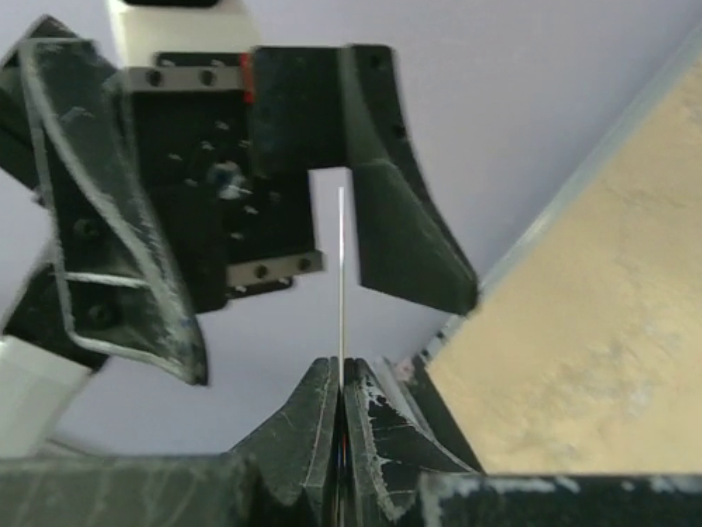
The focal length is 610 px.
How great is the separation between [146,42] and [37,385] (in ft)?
0.67

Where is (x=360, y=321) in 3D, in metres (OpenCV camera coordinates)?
(0.011, 0.072, 0.759)

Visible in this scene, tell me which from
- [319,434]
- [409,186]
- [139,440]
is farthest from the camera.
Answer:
[139,440]

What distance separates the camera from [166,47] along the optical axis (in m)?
0.23

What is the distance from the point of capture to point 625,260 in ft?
1.88

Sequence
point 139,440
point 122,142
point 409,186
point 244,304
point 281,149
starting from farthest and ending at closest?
1. point 139,440
2. point 244,304
3. point 281,149
4. point 409,186
5. point 122,142

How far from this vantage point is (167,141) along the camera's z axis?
228 millimetres

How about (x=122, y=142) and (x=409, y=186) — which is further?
(x=409, y=186)

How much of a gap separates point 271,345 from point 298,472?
2.208ft

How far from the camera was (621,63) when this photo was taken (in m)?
0.70

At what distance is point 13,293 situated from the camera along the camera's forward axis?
641mm

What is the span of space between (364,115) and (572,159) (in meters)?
0.57

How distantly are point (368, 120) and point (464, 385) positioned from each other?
0.47 metres

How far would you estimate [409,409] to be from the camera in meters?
0.70

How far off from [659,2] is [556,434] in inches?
19.56

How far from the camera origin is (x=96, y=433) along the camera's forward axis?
737 mm

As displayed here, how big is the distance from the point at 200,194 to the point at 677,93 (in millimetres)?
580

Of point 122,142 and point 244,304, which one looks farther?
point 244,304

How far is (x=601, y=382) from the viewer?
1.720 feet

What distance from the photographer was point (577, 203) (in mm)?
663

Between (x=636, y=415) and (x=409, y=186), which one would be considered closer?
(x=409, y=186)

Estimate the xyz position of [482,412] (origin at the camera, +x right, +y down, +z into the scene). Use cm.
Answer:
(13.3, 15.1, 61.8)

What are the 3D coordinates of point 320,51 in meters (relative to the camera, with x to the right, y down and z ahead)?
(-0.013, -0.087, 0.251)
